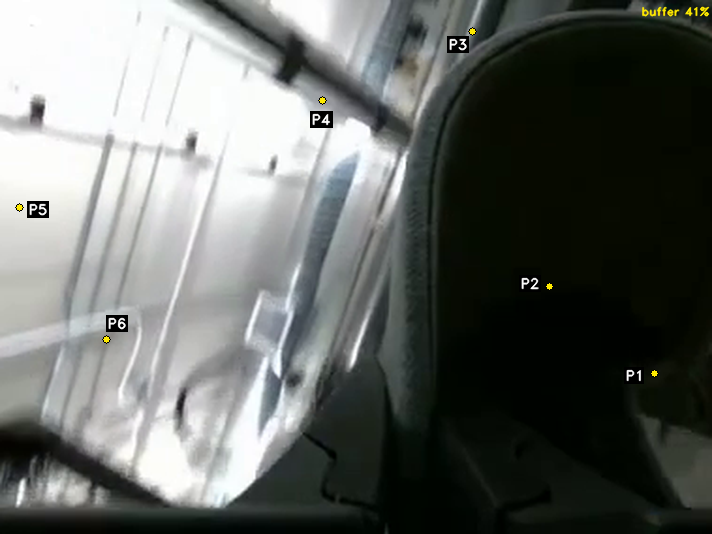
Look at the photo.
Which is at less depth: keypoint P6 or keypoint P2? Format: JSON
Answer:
{"value": "keypoint P2"}
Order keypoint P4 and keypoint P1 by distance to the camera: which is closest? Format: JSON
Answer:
{"value": "keypoint P1"}
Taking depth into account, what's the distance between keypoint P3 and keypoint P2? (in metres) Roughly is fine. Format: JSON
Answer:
{"value_m": 5.1}
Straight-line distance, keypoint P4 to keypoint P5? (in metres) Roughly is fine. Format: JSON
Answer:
{"value_m": 1.3}
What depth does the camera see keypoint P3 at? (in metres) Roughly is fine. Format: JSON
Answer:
{"value_m": 4.8}
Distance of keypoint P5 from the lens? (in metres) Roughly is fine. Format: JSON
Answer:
{"value_m": 2.3}
